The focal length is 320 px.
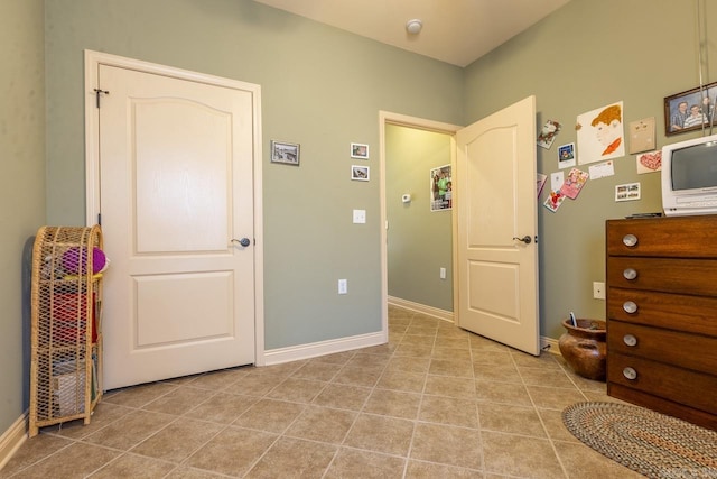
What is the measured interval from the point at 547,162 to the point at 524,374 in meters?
1.66

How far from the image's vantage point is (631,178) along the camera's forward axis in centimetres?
206

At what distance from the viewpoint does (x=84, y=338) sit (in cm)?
157

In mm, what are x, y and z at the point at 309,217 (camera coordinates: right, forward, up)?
(-388, 2512, 178)

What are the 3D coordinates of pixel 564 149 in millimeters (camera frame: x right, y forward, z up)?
(1600, 2455, 698)

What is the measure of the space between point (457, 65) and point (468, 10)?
2.72 ft

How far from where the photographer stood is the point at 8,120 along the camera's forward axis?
1432mm

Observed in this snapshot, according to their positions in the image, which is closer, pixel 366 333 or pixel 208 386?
pixel 208 386

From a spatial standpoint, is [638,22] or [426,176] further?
[426,176]

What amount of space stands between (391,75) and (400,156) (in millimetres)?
1511

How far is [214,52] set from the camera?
2.21 metres

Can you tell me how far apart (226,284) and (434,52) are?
2795 mm

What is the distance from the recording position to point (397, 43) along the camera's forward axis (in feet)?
9.40

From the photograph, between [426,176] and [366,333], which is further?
[426,176]

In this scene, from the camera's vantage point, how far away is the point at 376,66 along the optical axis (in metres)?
2.82

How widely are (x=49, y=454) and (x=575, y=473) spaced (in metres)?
2.17

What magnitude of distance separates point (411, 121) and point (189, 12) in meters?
1.89

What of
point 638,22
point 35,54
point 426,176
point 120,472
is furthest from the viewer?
point 426,176

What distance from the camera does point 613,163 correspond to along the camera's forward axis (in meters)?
2.16

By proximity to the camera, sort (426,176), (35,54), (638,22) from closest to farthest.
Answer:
(35,54)
(638,22)
(426,176)

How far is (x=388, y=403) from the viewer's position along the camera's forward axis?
176cm

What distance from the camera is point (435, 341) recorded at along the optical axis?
283 centimetres

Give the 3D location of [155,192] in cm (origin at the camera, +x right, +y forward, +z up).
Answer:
(-132, 205, 31)
